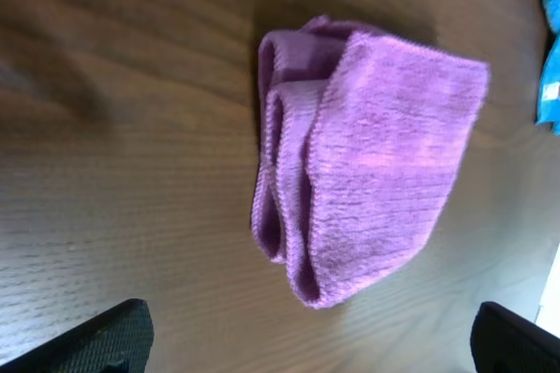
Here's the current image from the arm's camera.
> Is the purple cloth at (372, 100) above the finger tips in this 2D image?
yes
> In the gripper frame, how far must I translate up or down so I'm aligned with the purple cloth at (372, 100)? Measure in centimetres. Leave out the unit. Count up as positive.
4.0
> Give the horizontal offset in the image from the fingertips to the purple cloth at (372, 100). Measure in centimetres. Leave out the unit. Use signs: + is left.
-3.0
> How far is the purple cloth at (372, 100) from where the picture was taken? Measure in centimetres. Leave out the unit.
16.3
